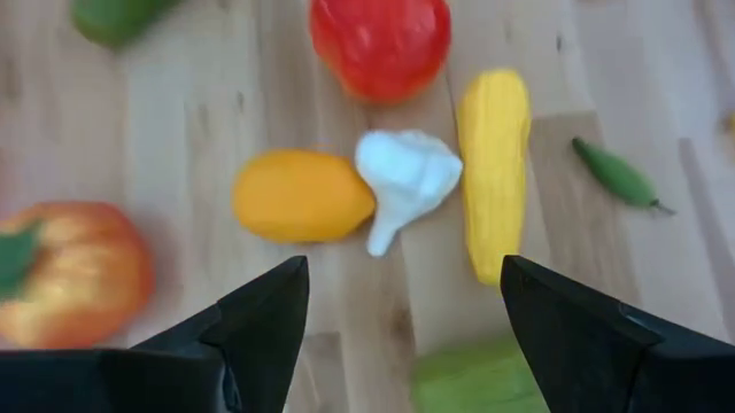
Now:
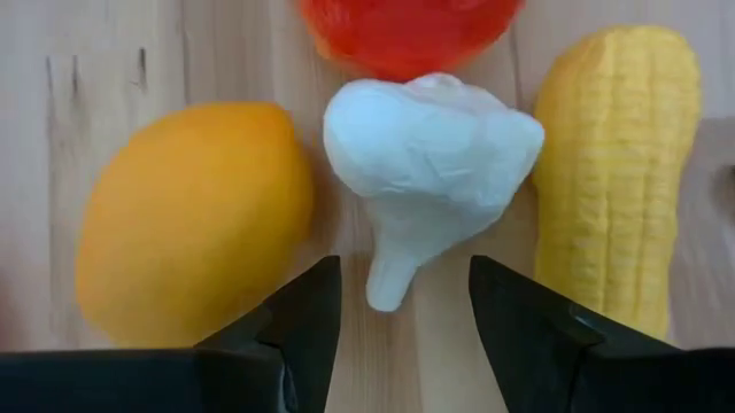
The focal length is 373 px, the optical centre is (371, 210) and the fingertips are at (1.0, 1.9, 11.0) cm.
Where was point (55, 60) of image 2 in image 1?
[189, 103]
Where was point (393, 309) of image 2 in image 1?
[382, 254]
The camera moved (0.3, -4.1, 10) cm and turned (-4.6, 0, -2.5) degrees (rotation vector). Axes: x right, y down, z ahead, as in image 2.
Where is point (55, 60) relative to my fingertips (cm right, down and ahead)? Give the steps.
Same point in image 1: (189, 103)
Lens distortion: small
Without the rotation = (189, 103) rotated by (4.6, 0, 2.5) degrees = (190, 62)
Shift in x = 190 - 55 = 135 px
Pixels from centre = 190 - 371 = -181 px
Depth = (focal length × move right - pixels from centre × move ahead) / shift = (373 × 0.3 - (-181) × 10) / 135 = (111.9 - (-1810)) / 135 = 1921.9 / 135 = 14.2 cm
Right of the camera ≈ -12.2 cm
Down from the camera ≈ -5.8 cm
From the fingertips = (right, down, depth) - fingertips = (-12.2, -5.8, 14.2) - (1.0, 1.9, 11.0) = (-13.2, -7.7, 3.2) cm
Would closing now pinch that exact spot? no
